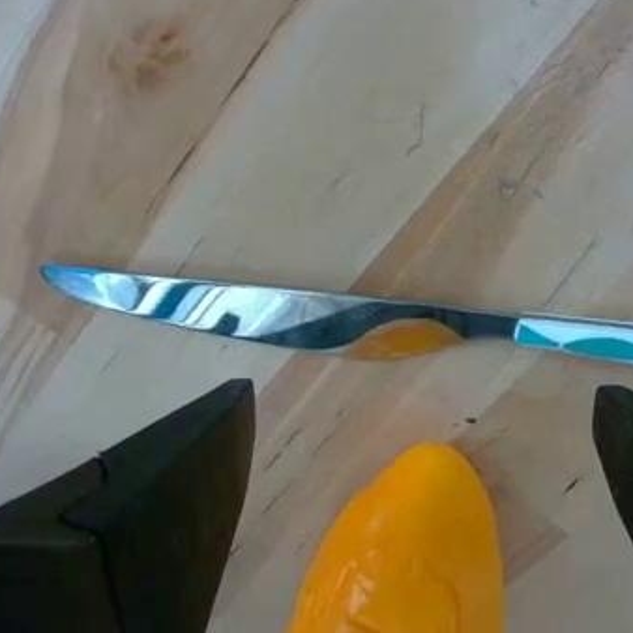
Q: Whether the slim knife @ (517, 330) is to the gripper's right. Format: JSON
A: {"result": true}
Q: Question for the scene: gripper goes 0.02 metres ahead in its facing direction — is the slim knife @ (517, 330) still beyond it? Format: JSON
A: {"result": true}
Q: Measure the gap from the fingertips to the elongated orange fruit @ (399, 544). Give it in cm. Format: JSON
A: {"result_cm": 3.5}
